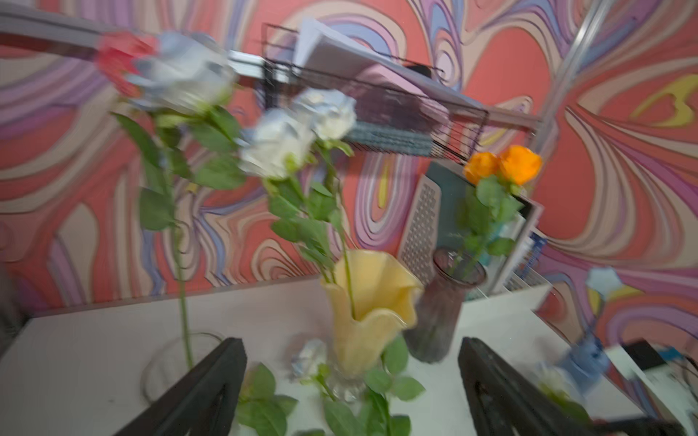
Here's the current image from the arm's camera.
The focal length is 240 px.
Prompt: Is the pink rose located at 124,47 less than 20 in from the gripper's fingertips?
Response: yes

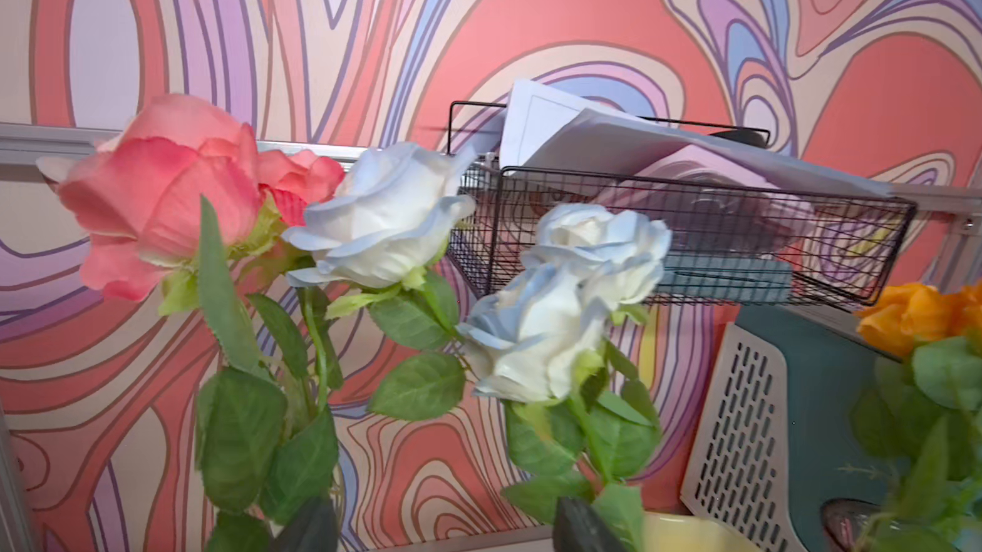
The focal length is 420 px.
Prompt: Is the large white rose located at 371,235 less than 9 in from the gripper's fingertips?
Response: yes

